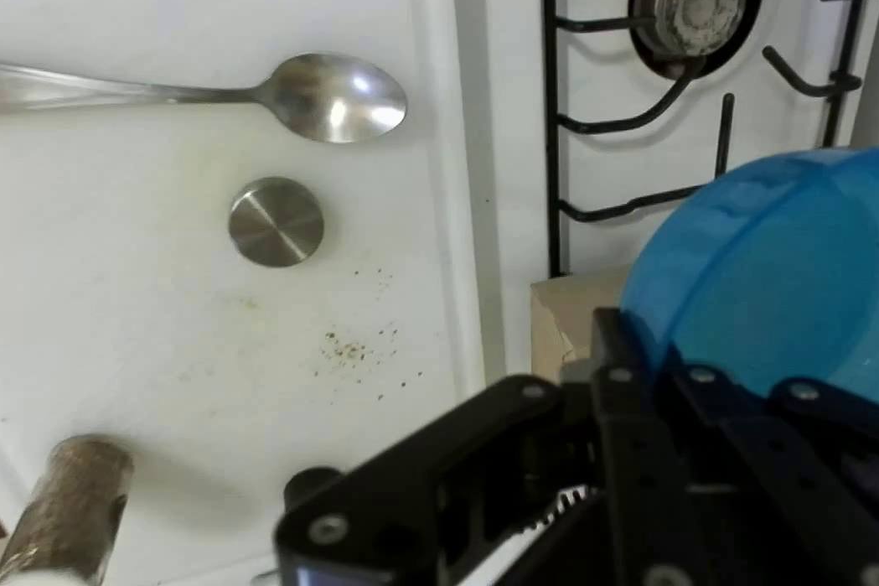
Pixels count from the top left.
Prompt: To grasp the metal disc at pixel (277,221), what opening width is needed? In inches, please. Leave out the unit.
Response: 1.8

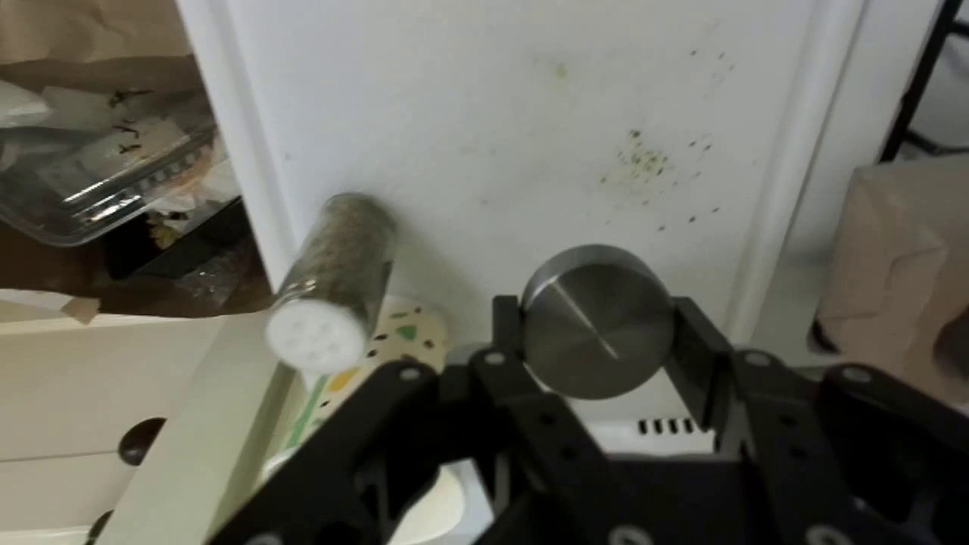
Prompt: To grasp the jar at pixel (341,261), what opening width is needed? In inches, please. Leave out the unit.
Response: 1.6

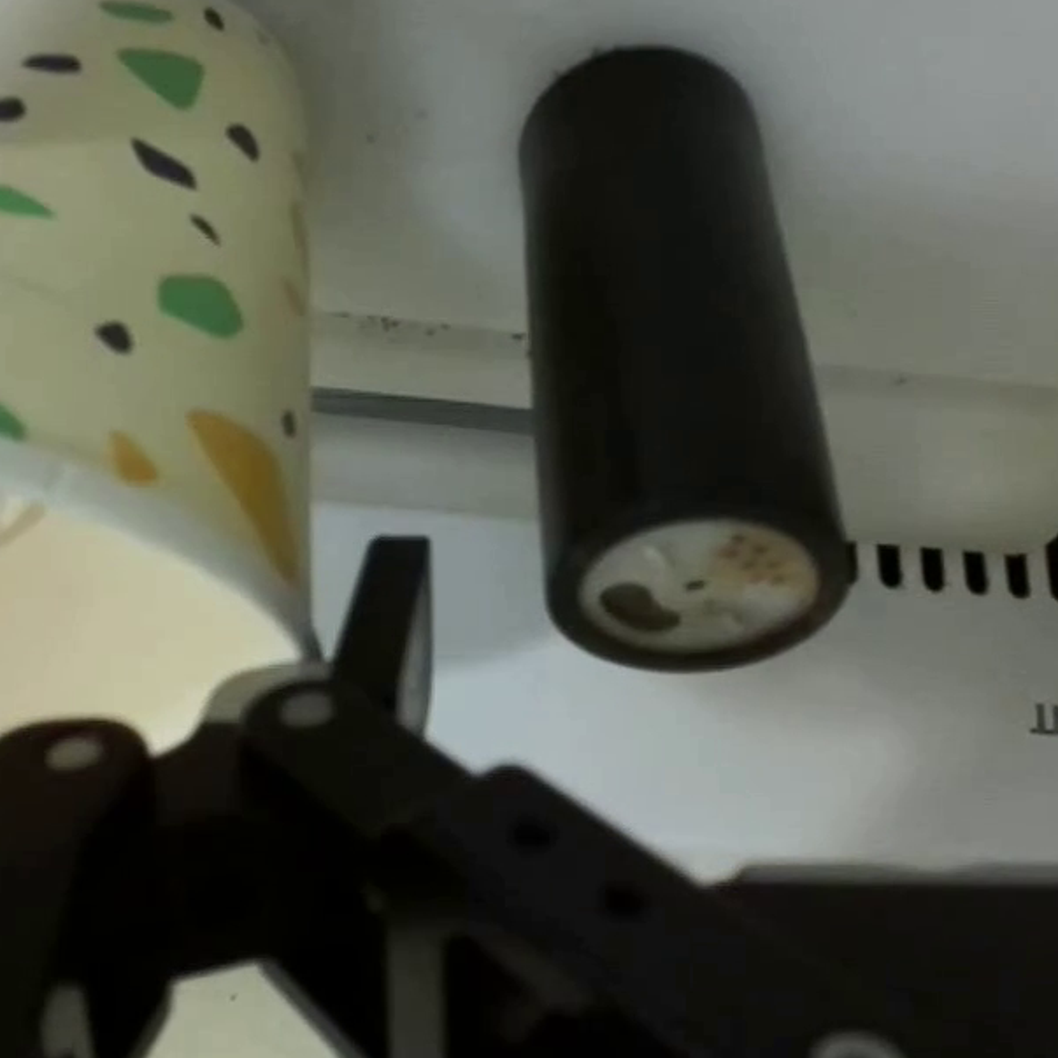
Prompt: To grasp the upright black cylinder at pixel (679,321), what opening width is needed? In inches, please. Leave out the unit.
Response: 1.5

